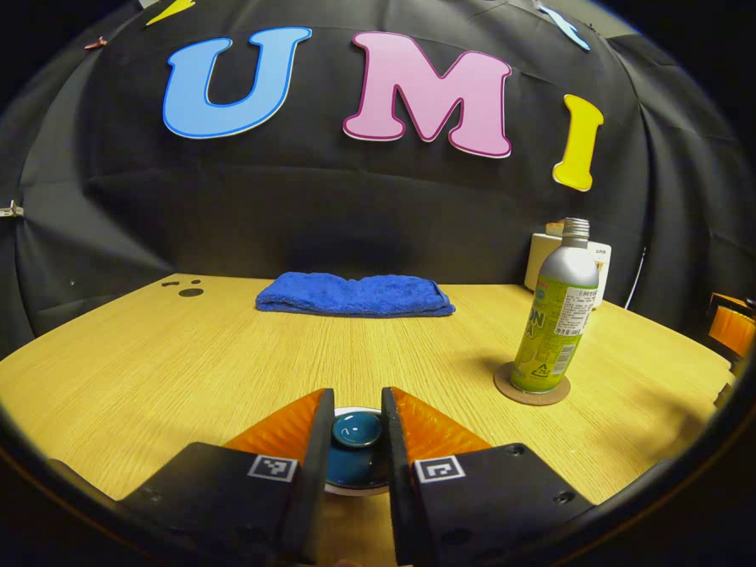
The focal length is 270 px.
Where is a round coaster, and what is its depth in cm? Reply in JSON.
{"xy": [527, 399], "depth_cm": 20.0}
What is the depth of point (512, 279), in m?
0.651
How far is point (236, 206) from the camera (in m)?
0.537
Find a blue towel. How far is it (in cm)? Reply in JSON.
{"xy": [302, 293], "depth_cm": 48.0}
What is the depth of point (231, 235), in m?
0.567
